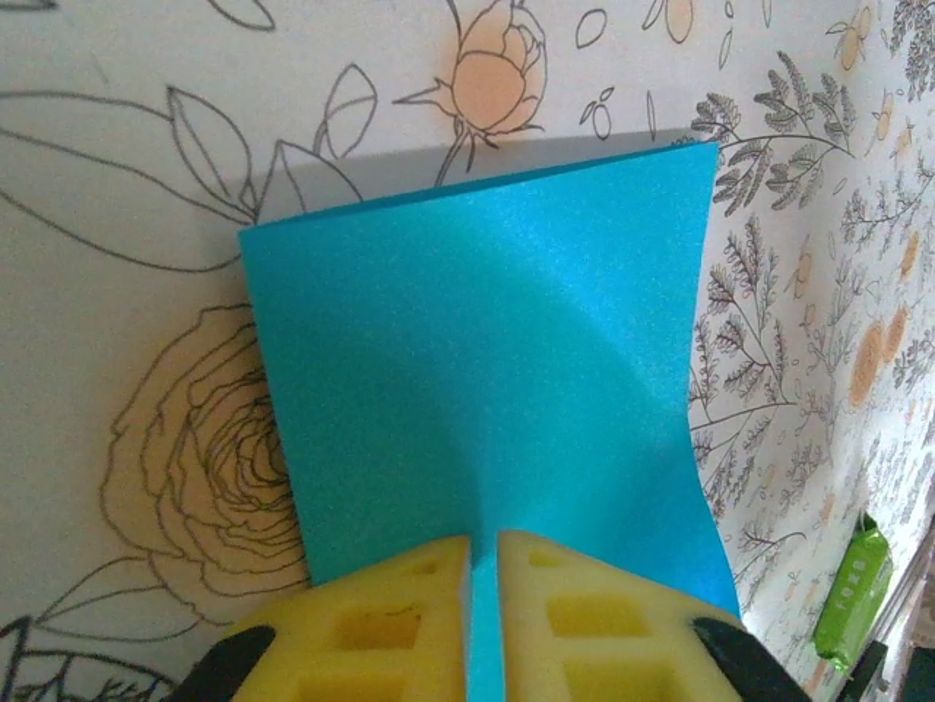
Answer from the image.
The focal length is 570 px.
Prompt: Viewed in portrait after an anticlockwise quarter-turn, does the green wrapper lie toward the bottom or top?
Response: top

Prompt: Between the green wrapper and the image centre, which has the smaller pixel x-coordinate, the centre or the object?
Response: the centre

